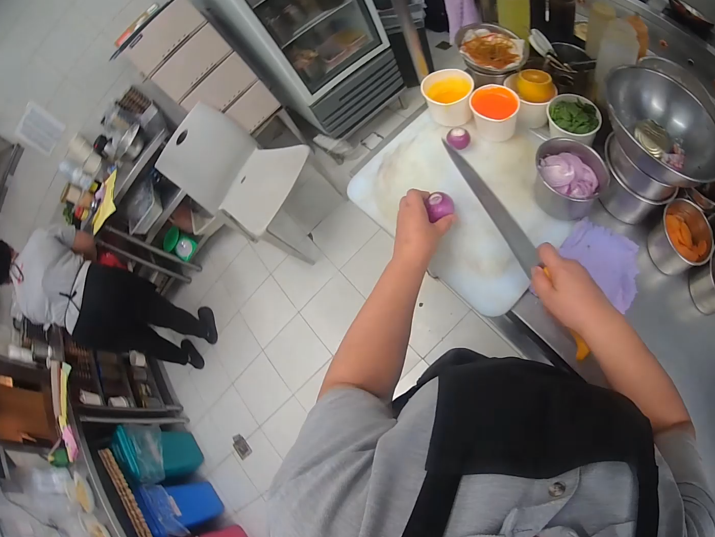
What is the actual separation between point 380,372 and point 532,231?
33.6 centimetres

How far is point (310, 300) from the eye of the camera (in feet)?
5.130

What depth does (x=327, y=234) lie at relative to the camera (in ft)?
5.610

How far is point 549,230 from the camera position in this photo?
1.462 ft

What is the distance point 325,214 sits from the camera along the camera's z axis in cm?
177.2

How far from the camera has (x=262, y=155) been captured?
55.02 inches

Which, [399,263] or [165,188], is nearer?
[399,263]

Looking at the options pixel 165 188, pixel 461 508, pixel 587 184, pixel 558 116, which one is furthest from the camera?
pixel 165 188

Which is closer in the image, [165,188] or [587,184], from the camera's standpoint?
[587,184]

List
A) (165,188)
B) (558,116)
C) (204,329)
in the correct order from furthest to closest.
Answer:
(204,329)
(165,188)
(558,116)

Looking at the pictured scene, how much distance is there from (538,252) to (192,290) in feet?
6.792

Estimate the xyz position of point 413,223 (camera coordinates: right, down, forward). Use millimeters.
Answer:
(82, -67, 458)

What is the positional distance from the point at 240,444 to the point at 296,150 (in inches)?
61.02

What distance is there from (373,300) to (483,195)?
0.213 metres

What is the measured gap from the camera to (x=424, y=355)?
4.271 ft

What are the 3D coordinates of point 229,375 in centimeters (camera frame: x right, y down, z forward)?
(-75.0, 61.1, 164.0)

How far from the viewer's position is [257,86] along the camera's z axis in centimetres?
123.7

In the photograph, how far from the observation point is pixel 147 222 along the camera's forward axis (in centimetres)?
149.1

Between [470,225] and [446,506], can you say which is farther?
[470,225]

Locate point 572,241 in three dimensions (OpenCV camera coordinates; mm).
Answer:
(358, -46, 435)

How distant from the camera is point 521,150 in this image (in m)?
0.497

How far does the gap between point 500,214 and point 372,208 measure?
26.3 cm

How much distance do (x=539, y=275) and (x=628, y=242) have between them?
256mm
